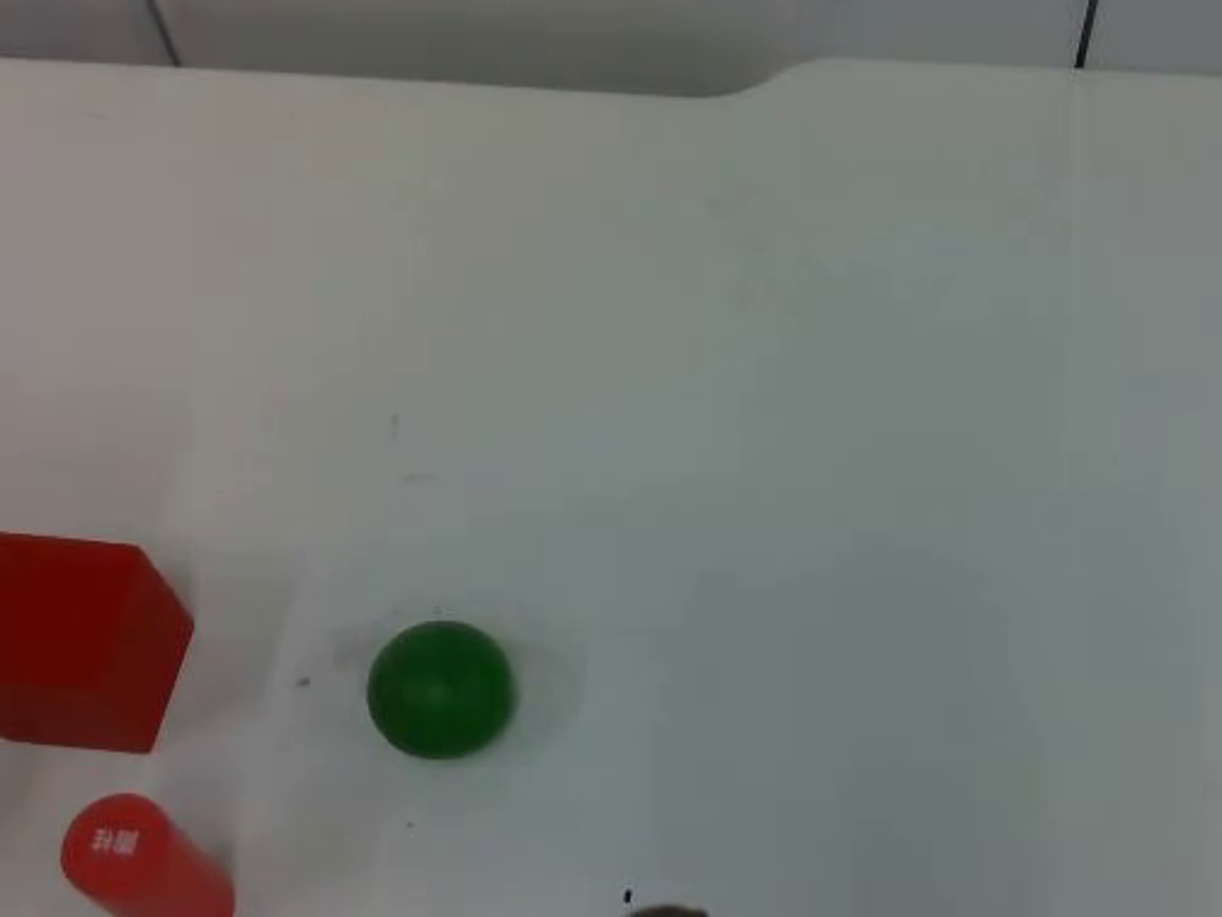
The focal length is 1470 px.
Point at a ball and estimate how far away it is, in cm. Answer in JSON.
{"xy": [440, 690], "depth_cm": 44.6}
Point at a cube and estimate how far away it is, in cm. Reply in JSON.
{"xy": [86, 644], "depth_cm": 43.7}
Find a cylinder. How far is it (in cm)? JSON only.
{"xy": [146, 876], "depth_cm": 39.3}
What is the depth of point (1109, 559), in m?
0.51
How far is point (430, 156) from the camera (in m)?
0.60
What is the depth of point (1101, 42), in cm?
62.7
